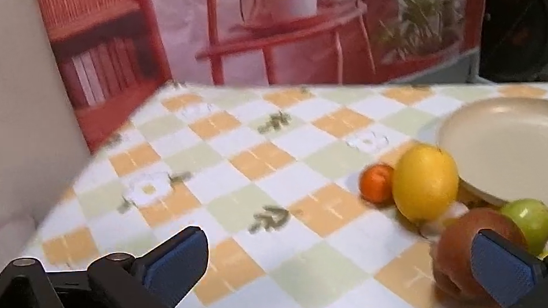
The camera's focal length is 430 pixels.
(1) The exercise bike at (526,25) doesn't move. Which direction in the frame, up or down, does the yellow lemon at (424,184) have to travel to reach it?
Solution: up
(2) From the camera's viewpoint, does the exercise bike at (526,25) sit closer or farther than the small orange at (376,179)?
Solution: farther
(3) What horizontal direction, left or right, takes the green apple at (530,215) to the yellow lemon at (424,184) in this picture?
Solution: left
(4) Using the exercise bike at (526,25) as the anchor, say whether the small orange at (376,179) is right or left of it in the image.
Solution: left
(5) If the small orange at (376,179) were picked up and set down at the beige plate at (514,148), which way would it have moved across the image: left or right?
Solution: right
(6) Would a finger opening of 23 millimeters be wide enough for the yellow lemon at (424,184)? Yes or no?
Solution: no
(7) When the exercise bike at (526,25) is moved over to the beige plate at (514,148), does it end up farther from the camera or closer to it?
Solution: closer
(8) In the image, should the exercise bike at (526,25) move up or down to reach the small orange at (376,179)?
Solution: down
